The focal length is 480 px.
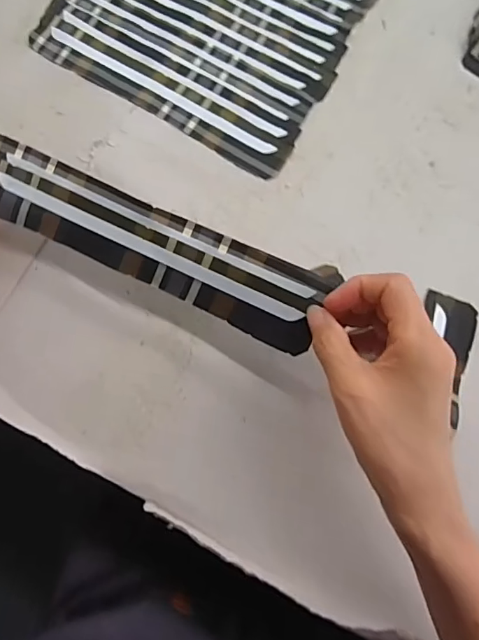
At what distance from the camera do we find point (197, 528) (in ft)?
1.15

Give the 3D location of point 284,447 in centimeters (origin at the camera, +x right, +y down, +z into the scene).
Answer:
(2.7, 8.6, 36.8)

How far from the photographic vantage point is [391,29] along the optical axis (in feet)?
1.47

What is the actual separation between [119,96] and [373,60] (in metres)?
0.23

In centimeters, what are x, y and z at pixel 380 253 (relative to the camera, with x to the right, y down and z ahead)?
(10.8, -5.6, 40.7)

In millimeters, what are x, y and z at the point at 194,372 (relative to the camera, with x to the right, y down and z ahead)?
(-36, 36, 363)

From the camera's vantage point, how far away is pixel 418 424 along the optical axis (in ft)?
0.90

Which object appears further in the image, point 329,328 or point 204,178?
point 204,178

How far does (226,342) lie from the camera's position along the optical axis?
0.37 m

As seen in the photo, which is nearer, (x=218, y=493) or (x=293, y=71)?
(x=218, y=493)

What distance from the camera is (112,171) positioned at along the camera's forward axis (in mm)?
379

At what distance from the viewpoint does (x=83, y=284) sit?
0.36m

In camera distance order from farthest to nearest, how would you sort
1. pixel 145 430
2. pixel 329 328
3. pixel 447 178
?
pixel 447 178
pixel 145 430
pixel 329 328

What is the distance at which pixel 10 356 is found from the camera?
0.35 m

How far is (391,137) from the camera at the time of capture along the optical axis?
1.405 ft

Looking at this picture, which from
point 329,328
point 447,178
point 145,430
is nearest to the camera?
point 329,328

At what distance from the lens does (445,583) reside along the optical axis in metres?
0.28

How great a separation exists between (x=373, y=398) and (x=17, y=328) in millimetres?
249

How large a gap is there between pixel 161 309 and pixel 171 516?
142 mm

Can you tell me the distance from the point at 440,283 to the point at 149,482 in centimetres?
26.9

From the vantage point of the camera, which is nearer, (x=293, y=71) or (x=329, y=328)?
(x=329, y=328)

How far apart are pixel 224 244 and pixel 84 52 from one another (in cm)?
24.3

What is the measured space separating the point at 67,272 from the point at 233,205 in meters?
0.14
